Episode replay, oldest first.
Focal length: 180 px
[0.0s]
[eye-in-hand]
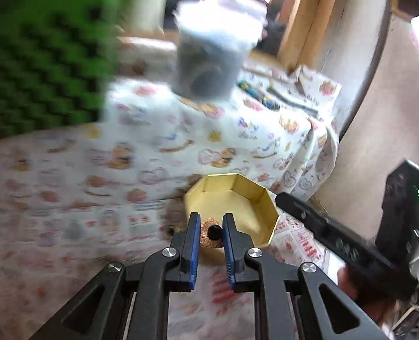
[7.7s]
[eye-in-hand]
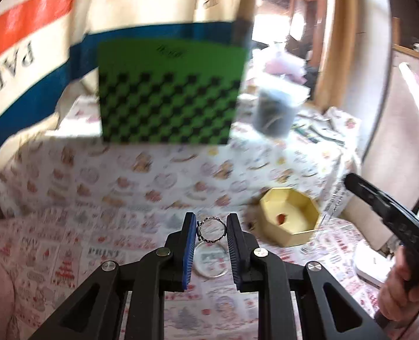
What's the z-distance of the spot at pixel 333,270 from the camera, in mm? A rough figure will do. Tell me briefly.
230 mm.
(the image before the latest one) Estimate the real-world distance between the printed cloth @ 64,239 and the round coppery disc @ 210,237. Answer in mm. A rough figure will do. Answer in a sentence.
They're about 195 mm apart.
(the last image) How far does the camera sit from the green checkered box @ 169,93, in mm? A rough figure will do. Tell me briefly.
187 mm, roughly.
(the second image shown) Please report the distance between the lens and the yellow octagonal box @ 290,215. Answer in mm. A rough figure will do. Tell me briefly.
Somewhere near 339 mm.
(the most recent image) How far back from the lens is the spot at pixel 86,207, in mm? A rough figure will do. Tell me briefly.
277 mm from the camera.
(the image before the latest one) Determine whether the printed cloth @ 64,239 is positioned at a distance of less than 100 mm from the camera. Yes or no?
no
